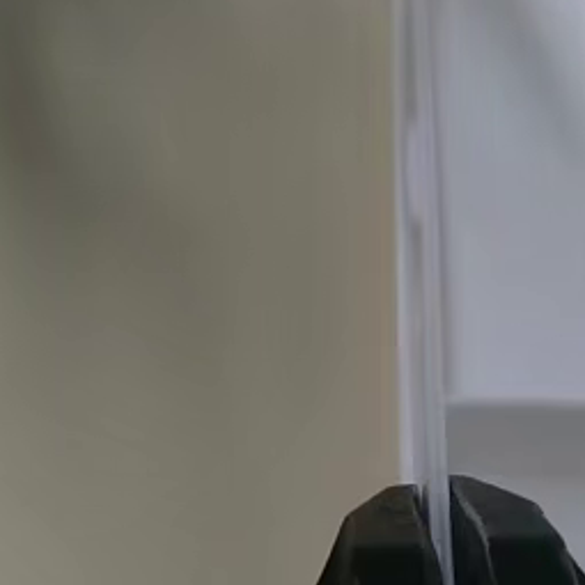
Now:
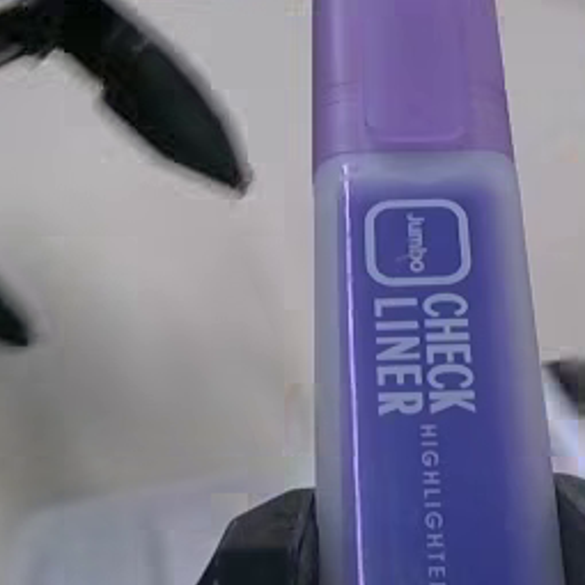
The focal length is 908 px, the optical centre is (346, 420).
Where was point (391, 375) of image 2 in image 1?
moved
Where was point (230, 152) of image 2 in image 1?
out of view
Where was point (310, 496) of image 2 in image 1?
on the gripper
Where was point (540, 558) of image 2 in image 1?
moved
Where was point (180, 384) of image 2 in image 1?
out of view
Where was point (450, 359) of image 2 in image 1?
out of view
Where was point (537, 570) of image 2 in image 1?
moved
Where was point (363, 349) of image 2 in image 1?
moved
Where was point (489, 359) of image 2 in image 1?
moved
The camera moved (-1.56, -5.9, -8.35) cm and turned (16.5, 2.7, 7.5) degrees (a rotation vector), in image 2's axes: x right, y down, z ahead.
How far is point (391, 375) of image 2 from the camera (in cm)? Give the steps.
In image 1: it moved, so can't triangulate
Depth by eye: about 9.4 cm
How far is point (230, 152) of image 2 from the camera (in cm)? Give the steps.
In image 1: out of view, so can't triangulate
Depth by eye: about 23.6 cm
